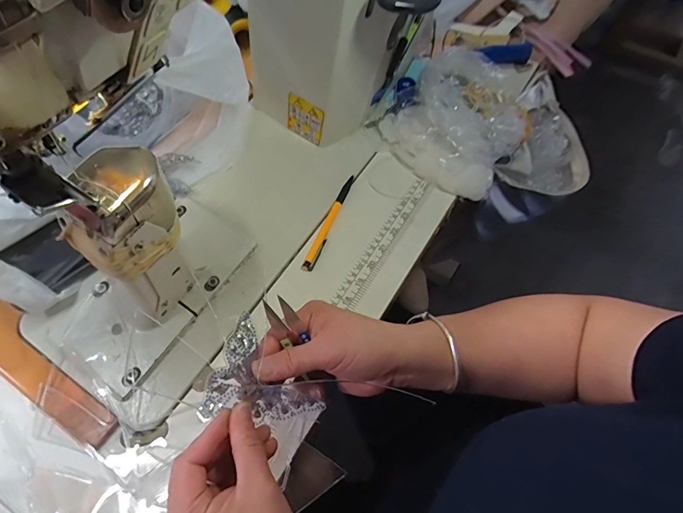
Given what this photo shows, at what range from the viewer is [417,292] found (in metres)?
0.68

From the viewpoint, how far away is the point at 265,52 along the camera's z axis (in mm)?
428

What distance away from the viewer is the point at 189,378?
1.223ft

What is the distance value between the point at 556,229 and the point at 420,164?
1.13 metres

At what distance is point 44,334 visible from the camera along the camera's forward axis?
36.7cm

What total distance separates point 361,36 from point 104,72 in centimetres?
28.0

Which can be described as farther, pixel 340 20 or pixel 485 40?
pixel 485 40

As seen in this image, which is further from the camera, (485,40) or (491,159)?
(485,40)

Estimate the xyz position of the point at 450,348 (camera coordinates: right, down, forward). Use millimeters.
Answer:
(82, 70, 318)

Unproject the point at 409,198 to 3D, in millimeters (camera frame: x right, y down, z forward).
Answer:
(80, -69, 488)

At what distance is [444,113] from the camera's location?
44.7 centimetres

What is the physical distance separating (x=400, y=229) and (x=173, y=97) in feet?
1.03

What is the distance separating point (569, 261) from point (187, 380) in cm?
148.3

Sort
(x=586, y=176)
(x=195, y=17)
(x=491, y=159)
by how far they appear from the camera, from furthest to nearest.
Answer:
(x=586, y=176) > (x=491, y=159) > (x=195, y=17)

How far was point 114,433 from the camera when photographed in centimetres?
34.2

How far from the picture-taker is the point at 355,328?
0.30m

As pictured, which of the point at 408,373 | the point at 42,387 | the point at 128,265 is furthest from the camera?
the point at 42,387

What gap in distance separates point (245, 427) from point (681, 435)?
0.789 feet

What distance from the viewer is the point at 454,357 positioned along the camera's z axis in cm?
31.8

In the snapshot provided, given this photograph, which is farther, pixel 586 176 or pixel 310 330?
pixel 586 176

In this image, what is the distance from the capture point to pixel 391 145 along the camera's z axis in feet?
1.69

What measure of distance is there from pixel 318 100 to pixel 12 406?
1.419ft

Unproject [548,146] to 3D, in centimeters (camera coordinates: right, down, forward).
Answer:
(28.0, -15.0, 57.9)
